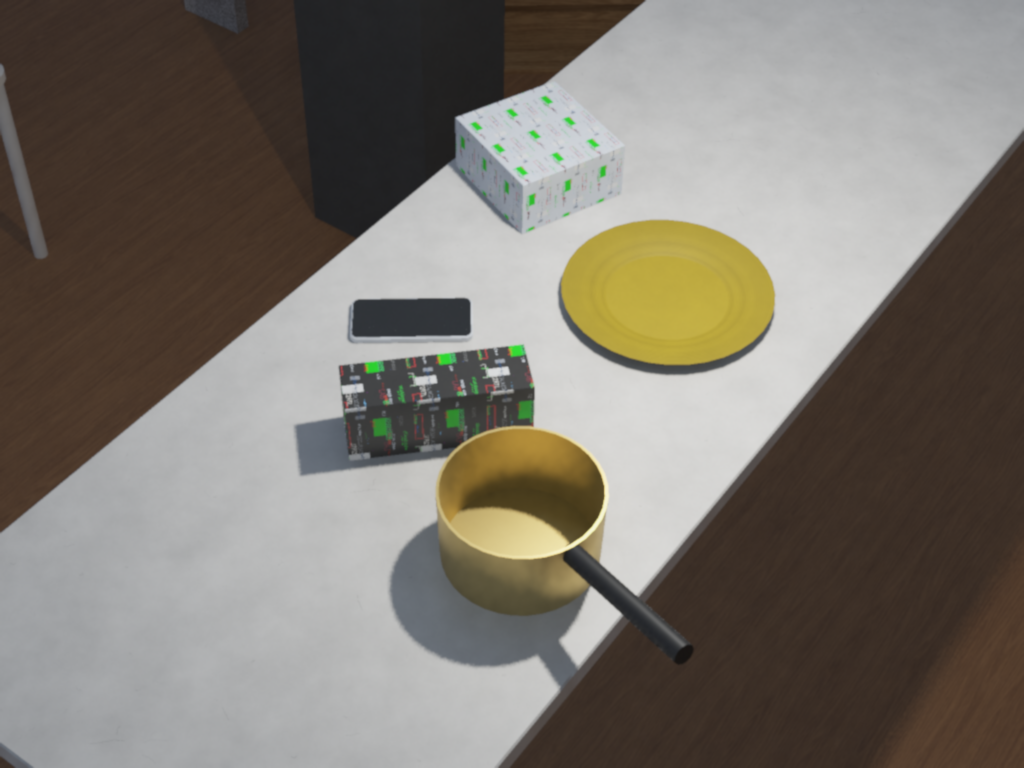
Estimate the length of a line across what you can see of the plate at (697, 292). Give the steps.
Actual size ≈ 25.0 cm
Endpoints: (562, 292), (774, 292)
Apparent size = 774 - 562 = 212 px
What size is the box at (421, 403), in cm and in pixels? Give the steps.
Actual size ≈ 20.1 cm
Endpoints: (343, 413), (534, 390)
Apparent size = sqrt((534 - 343)^2 + (413 - 390)^2) = 192 px
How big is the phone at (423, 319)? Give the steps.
Actual size ≈ 14.1 cm
Endpoints: (351, 320), (472, 319)
Apparent size = sqrt((472 - 351)^2 + (320 - 319)^2) = 121 px
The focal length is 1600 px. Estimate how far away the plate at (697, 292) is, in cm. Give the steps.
Depth = focal length * actual size / apparent size = 1600 * 25.0 / 212 = 188.7 cm
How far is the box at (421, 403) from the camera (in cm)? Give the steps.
Depth = focal length * actual size / apparent size = 1600 * 20.1 / 192 = 167.5 cm
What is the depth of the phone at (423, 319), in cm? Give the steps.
Depth = focal length * actual size / apparent size = 1600 * 14.1 / 121 = 186.4 cm
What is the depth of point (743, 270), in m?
1.923
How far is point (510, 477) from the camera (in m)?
1.679
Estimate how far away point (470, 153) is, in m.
2.021
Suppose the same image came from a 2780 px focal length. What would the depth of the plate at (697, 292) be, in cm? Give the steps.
Depth = focal length * actual size / apparent size = 2780 * 25.0 / 212 = 327.8 cm
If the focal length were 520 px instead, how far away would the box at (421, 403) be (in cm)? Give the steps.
Depth = focal length * actual size / apparent size = 520 * 20.1 / 192 = 54.4 cm
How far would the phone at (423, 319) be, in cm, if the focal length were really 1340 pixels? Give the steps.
Depth = focal length * actual size / apparent size = 1340 * 14.1 / 121 = 156.1 cm
